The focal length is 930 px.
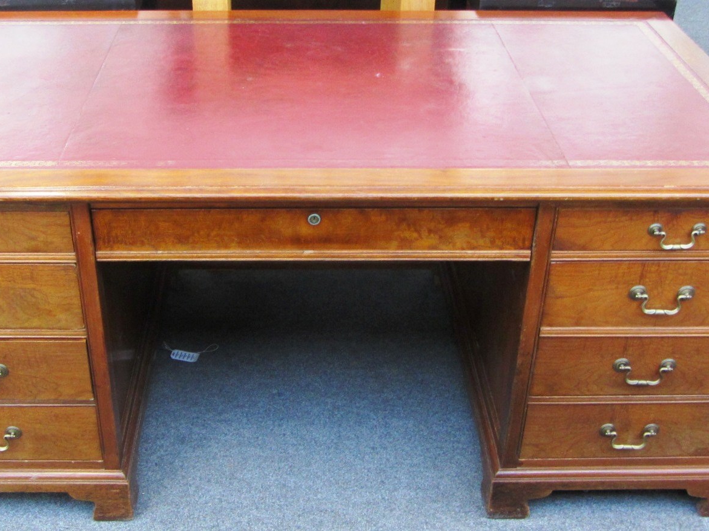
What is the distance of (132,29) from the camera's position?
1.82 metres

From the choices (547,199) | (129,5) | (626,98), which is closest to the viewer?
(547,199)

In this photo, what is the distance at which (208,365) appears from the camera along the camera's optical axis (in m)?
2.01

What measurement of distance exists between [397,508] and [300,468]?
0.67 ft

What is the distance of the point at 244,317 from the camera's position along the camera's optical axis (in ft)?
7.09

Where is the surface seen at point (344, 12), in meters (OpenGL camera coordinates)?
(-0.02, 0.54, -1.98)

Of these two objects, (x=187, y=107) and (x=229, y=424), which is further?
(x=229, y=424)

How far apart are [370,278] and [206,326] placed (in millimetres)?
440

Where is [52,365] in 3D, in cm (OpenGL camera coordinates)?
(-49, -16, -148)

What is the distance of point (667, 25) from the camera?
1.91 meters

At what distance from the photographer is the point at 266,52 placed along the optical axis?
5.75 ft

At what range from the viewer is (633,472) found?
5.41 ft

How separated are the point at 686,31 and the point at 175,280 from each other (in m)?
2.46

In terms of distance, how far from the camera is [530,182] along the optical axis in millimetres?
1331

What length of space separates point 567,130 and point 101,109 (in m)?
0.75

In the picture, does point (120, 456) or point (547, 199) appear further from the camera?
point (120, 456)

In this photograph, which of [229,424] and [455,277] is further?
[455,277]

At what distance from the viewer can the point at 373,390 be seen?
1959 mm

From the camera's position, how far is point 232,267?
7.62 feet

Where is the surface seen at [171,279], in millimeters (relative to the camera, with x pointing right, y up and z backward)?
(-450, -33, -2265)

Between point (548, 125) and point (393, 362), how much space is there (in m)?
0.74

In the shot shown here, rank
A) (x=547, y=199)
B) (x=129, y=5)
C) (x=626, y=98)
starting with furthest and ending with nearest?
(x=129, y=5) > (x=626, y=98) > (x=547, y=199)

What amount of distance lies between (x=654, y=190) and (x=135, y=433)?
1006mm
